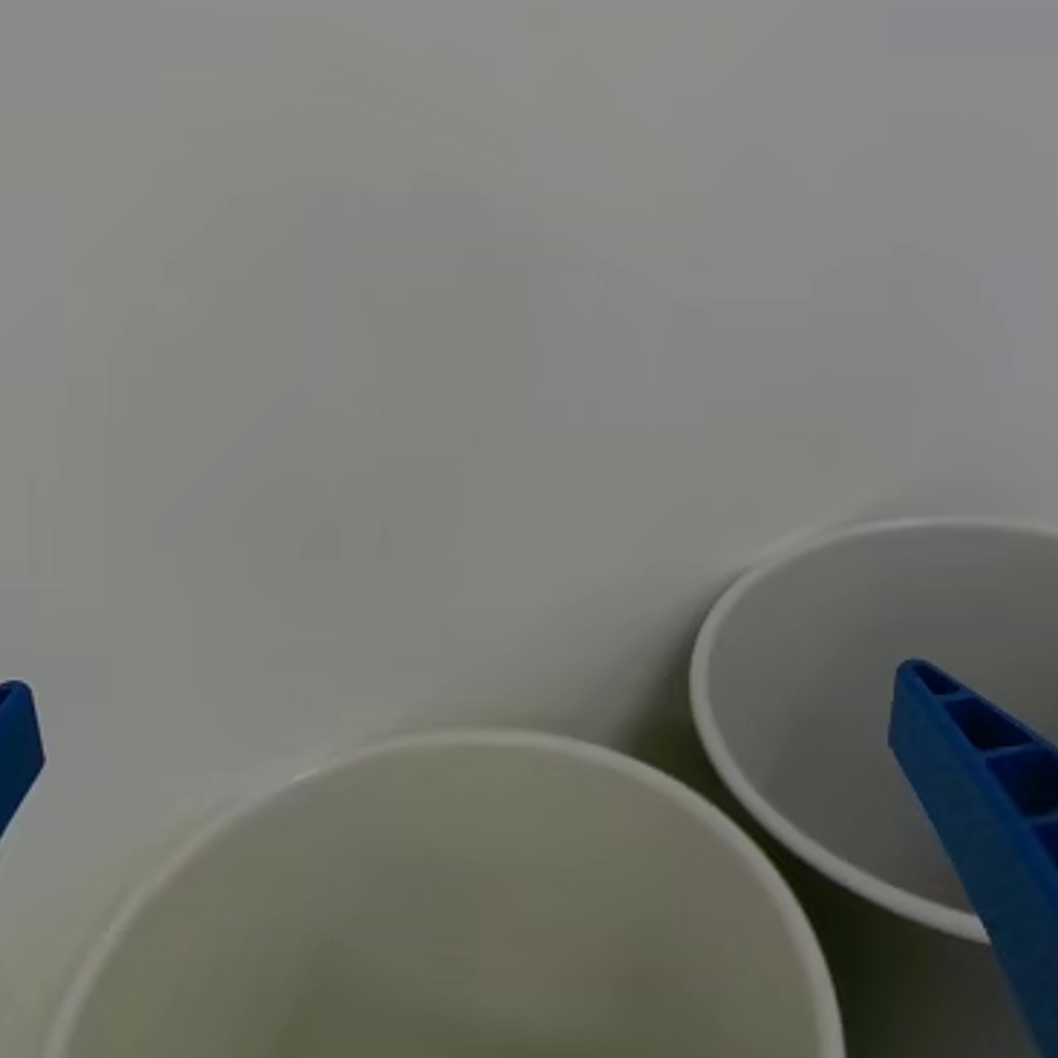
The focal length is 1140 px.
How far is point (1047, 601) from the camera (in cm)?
46.5
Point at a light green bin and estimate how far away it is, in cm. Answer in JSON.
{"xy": [364, 1013], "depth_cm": 40.3}
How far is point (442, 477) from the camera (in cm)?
35.9
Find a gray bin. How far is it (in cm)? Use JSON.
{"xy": [869, 652], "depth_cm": 47.9}
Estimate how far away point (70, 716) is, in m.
0.324
